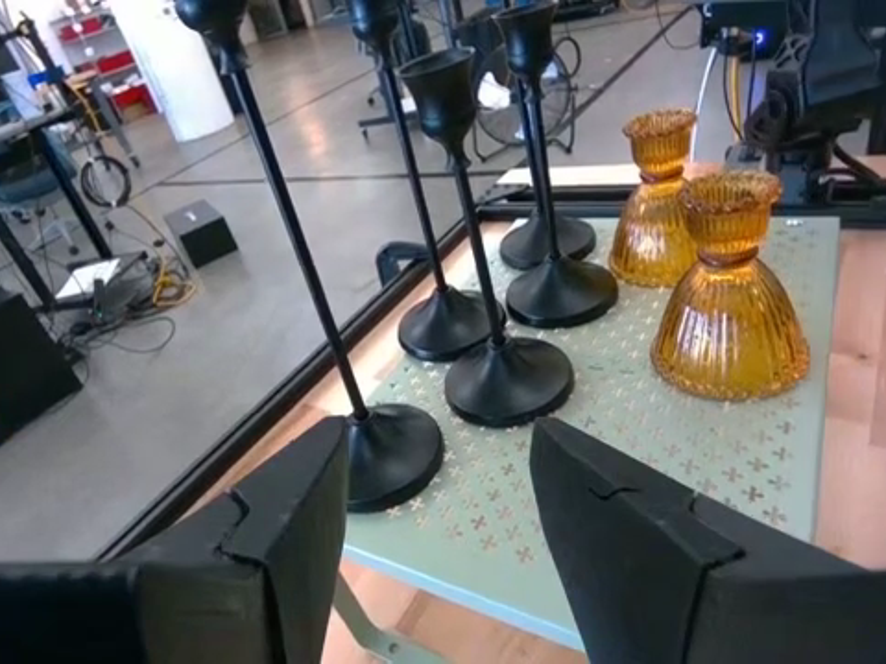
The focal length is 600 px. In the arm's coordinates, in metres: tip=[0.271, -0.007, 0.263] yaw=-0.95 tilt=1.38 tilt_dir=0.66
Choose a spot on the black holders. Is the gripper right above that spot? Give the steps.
Black holders: pixel (502, 377)
Where the gripper would land: below the picture
Error right in the picture ≈ 0.029 m
Error up in the picture ≈ 0.166 m
Picture right, in the arm's axes = (cos(yaw), sin(yaw)) = (cos(-0.95), sin(-0.95)) = (0.582, -0.813)
Picture up, in the arm's axes = (-sin(yaw), cos(yaw)) = (0.813, 0.582)
Move = error right × picture right + error up × picture up = 0.029 × (0.582, -0.813) + 0.166 × (0.813, 0.582) = (0.152, 0.073) m
Goal = tip + move = (0.271, -0.007) + (0.152, 0.073) = (0.423, 0.066) m
Distance to move = √(0.152² + 0.073²) = 0.169 m
Lined up (within 0.02 m)? 0.169 ≥ 0.02, so no
